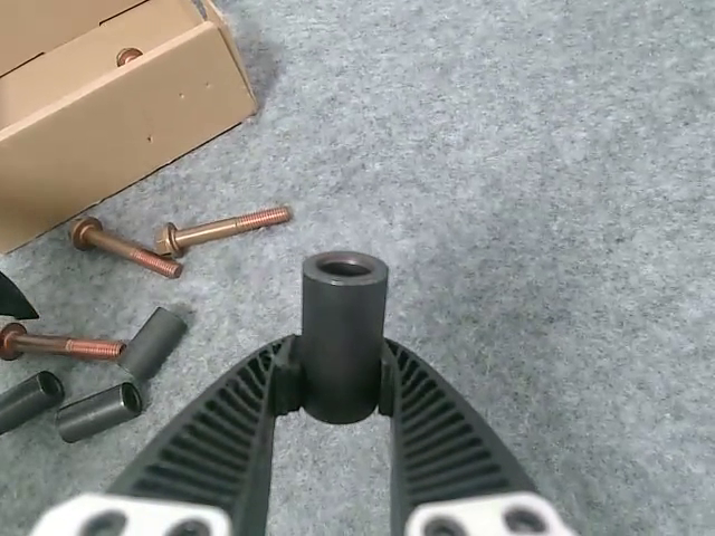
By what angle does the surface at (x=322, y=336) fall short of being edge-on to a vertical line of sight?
44 deg.
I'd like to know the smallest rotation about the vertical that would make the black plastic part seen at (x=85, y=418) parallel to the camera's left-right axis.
21 deg.
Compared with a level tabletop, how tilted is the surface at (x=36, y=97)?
1 deg.
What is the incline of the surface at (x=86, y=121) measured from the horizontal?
90 deg.
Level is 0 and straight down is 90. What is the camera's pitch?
60 deg.
